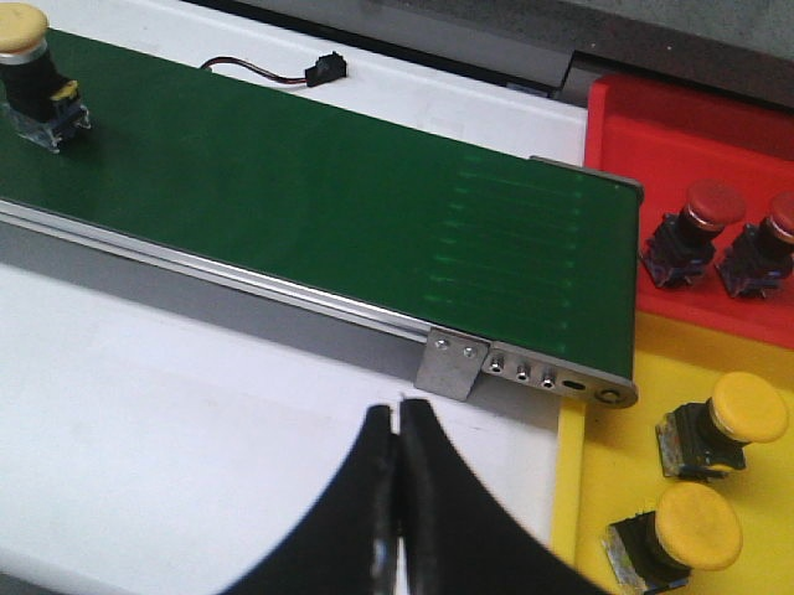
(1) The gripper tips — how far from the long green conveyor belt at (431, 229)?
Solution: 26.2 centimetres
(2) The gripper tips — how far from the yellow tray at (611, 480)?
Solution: 28.6 centimetres
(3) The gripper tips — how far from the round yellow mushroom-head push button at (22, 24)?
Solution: 32.6 centimetres
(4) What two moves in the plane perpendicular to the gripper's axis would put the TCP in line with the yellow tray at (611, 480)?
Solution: 12.6 centimetres to the right; 16.4 centimetres down
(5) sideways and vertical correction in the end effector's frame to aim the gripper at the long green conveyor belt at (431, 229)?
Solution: 2.2 centimetres to the right; 2.8 centimetres down
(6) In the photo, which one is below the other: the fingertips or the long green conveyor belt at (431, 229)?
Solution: the fingertips
